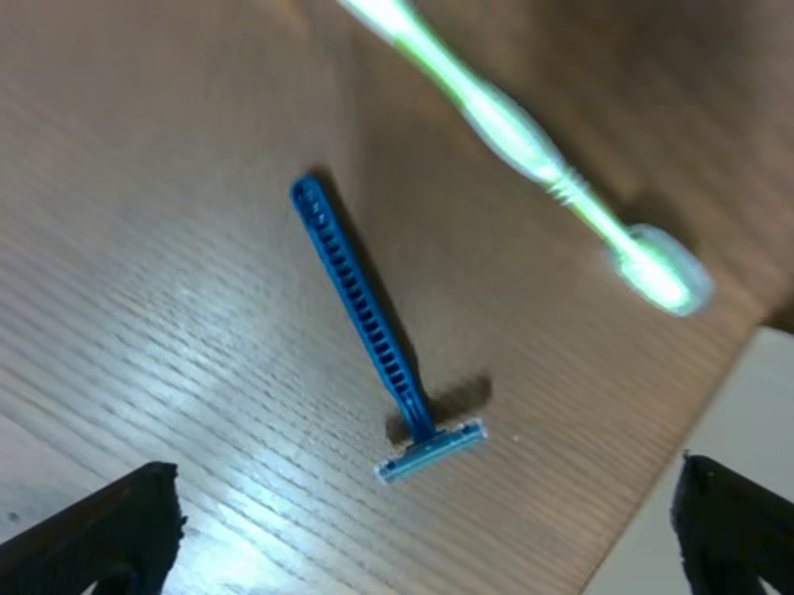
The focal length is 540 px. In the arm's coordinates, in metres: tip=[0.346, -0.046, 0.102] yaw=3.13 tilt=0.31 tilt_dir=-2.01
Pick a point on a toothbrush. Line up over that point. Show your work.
Toothbrush: pixel (655, 265)
Spot straight below the gripper: (374, 342)
Offset right in the image ≈ 0.097 m
Offset up in the image ≈ 0.029 m
Image right, in the arm's axes = (cos(yaw), sin(yaw)) = (cos(3.13), sin(3.13)) = (-1.000, 0.012)
Image up, in the arm's axes = (-sin(yaw), cos(yaw)) = (-0.012, -1.000)
Move = offset right × image right + offset up × image up = 0.097 × (-1.000, 0.012) + 0.029 × (-0.012, -1.000) = (-0.097, -0.028) m
Goal = tip + move = (0.346, -0.046) + (-0.097, -0.028) = (0.249, -0.074) m
Length of the move = √((-0.097)² + (-0.028)²) = 0.101 m
Lined up to begin with (within 0.02 m)? 0.101 ≥ 0.02, so no
